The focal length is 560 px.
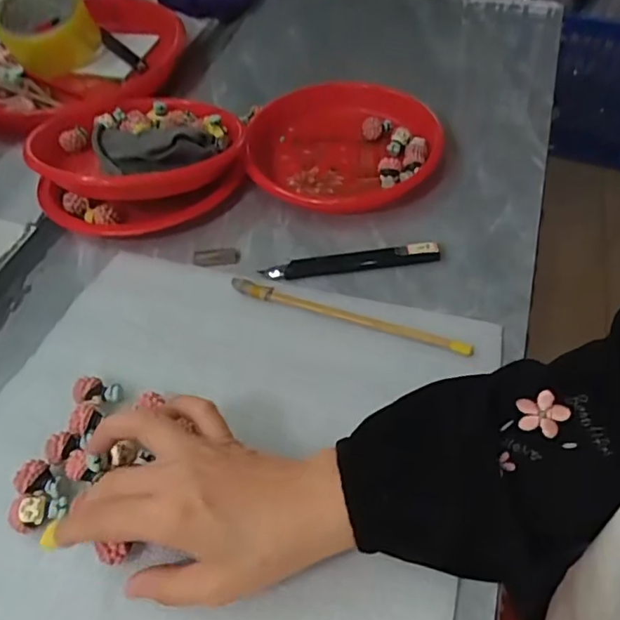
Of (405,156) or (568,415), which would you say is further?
(405,156)

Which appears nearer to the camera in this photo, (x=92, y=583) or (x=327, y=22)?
(x=92, y=583)

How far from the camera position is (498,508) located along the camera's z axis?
26.4cm

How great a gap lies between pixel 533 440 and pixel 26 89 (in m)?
0.611

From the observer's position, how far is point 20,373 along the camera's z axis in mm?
412

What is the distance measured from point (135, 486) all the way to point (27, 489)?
0.099m

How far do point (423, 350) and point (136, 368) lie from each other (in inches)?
7.84

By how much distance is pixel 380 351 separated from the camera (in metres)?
0.385

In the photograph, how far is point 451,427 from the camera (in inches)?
11.33

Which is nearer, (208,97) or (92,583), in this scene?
(92,583)

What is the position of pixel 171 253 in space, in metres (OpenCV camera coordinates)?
(-0.113, -0.046, 0.472)

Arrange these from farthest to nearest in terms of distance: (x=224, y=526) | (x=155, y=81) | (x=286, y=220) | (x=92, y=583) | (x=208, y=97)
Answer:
(x=155, y=81) > (x=208, y=97) > (x=286, y=220) > (x=92, y=583) > (x=224, y=526)

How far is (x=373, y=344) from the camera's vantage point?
388 mm

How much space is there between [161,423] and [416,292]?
210 millimetres

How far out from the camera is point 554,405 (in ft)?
0.912

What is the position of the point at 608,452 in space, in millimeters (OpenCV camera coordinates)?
(151, 72, 270)

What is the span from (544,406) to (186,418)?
193 millimetres

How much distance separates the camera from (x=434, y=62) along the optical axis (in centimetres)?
86.5

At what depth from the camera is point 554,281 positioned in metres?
1.755

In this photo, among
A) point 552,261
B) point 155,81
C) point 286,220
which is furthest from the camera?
point 552,261

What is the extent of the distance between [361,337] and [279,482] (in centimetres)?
14.3

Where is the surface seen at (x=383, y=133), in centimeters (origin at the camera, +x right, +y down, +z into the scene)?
(7.1, -16.7, 52.9)

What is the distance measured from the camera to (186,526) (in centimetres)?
26.0
